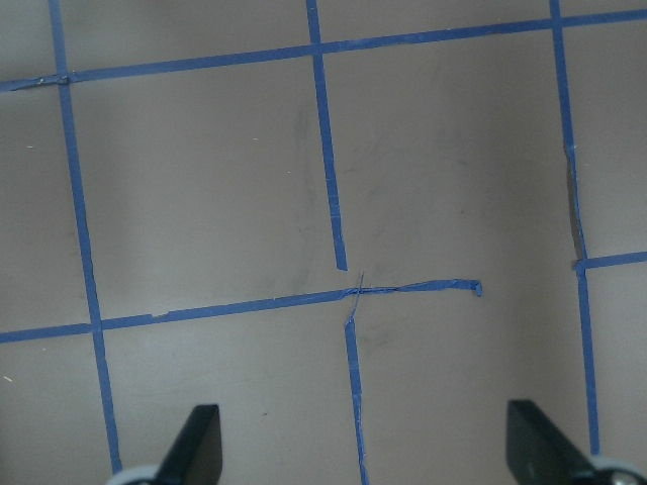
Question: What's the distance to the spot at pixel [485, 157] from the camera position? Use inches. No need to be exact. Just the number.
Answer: 18

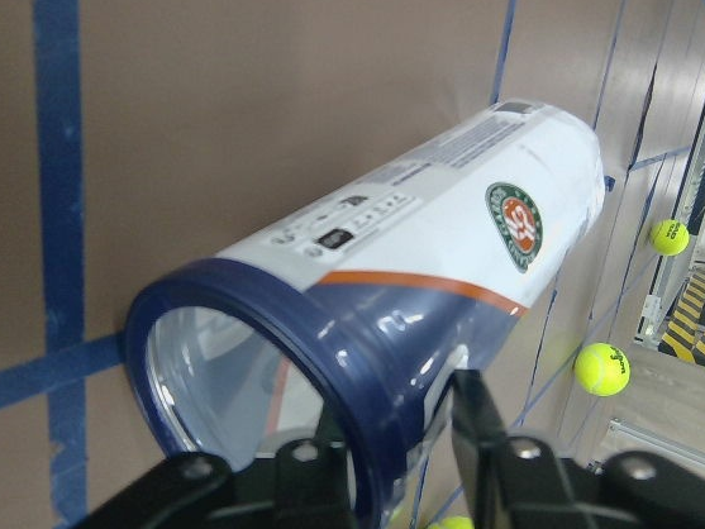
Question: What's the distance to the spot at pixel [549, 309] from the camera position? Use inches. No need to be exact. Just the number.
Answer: 23

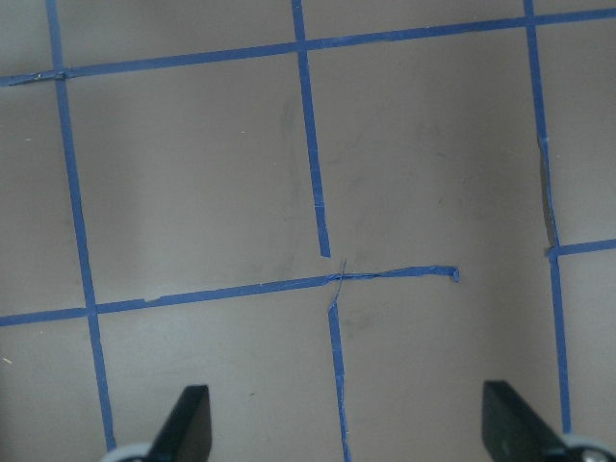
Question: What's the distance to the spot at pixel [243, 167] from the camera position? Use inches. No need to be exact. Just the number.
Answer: 18

